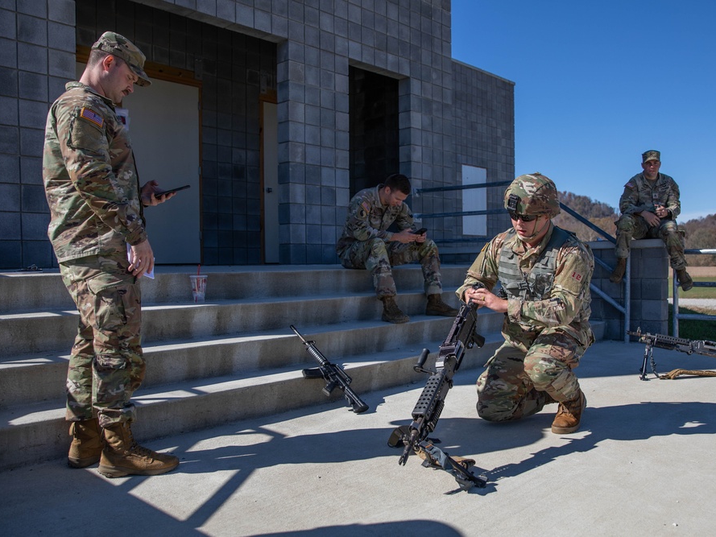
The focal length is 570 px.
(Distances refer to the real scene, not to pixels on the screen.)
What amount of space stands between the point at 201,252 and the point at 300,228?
1637 millimetres

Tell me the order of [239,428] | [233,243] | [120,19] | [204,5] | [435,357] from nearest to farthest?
[239,428]
[435,357]
[204,5]
[120,19]
[233,243]

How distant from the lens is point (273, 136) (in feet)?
25.4

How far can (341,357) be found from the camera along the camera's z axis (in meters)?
4.26

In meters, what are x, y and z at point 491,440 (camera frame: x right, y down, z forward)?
(0.71, 0.91, 3.02)

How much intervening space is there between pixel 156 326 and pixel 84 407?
1044 millimetres

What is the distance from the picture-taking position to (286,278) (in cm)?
474

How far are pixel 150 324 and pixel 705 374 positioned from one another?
4.16 metres

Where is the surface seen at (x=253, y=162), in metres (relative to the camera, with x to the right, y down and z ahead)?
(-1.36, -1.38, 7.47)

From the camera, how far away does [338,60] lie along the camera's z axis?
6.44 meters

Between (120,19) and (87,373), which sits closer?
(87,373)

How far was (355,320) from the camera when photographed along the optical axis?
189 inches

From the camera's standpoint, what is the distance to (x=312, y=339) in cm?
403

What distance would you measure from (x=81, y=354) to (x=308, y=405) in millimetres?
1474

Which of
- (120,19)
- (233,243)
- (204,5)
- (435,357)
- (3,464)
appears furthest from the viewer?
(233,243)

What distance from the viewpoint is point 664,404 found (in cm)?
369

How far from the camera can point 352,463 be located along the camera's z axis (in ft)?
8.94

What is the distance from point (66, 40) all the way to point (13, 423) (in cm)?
312

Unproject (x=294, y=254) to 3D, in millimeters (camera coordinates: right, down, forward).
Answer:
(-676, -145, 6107)

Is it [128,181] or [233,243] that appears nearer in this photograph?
[128,181]

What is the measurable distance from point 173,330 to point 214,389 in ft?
2.03

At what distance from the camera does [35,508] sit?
2253 millimetres

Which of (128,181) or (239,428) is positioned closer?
(128,181)
